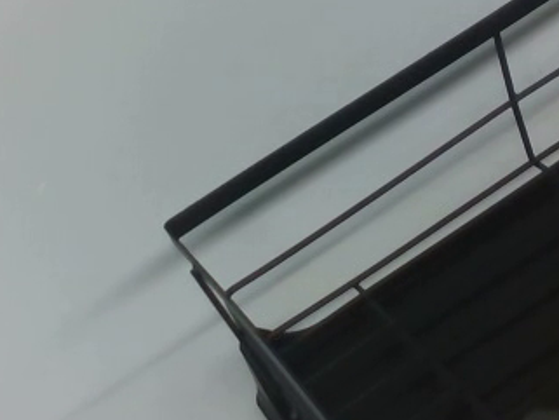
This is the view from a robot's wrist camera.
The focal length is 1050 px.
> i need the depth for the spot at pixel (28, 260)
0.516 meters or so.
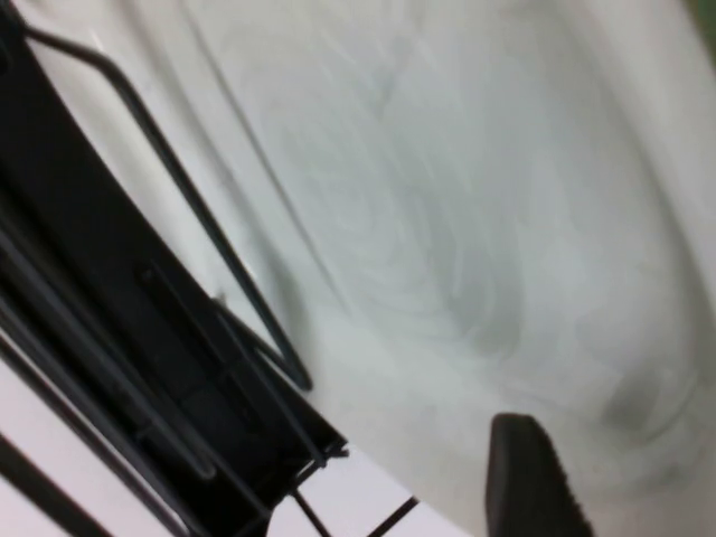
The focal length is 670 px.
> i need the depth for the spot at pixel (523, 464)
0.094 meters or so.
